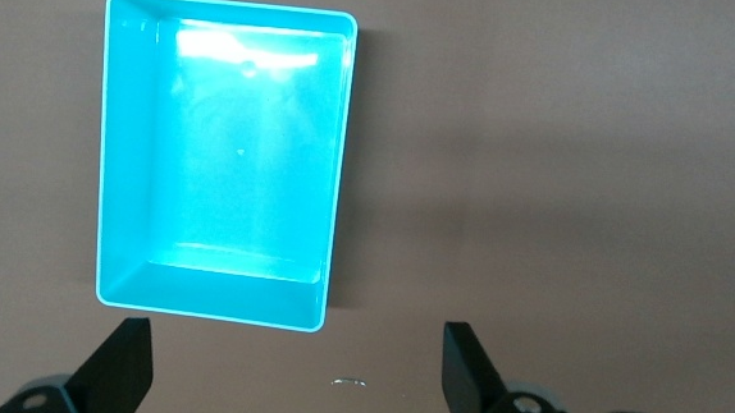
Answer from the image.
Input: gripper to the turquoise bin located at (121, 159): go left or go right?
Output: left
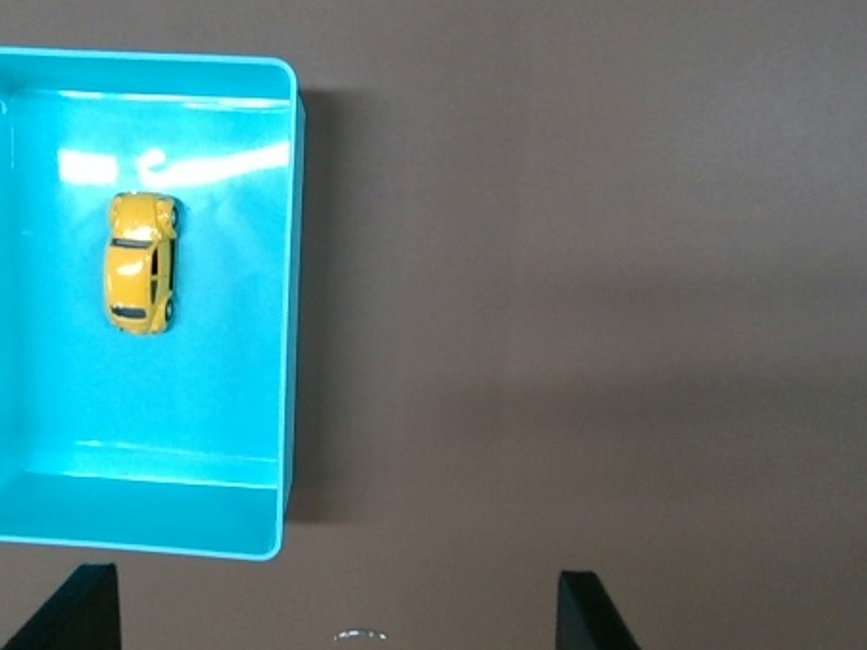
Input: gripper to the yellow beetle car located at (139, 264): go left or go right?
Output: left
